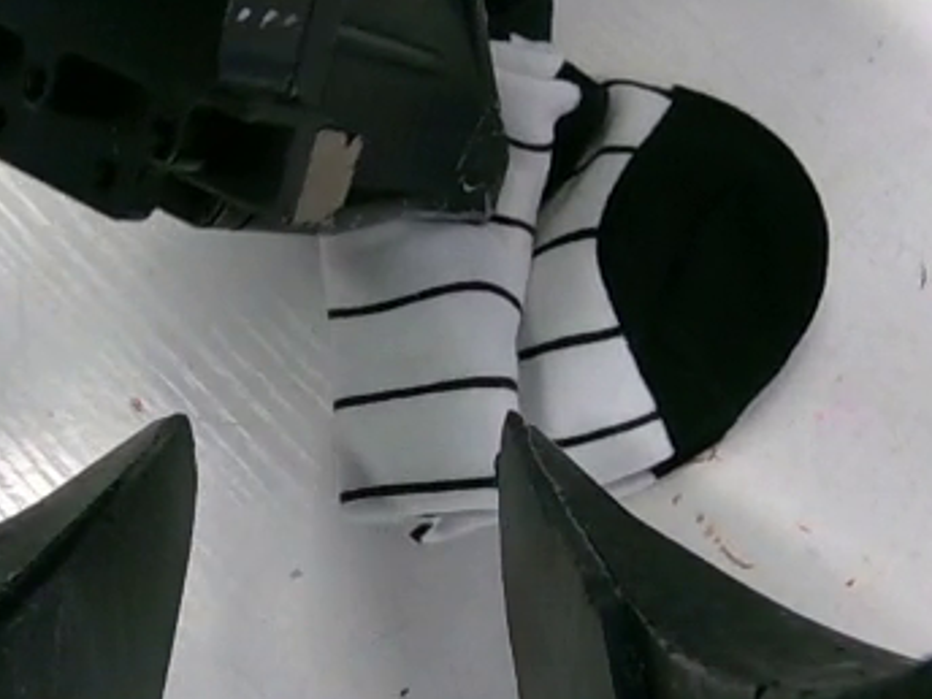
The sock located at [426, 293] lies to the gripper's right.
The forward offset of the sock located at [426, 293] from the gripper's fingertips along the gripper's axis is 3.8 cm.
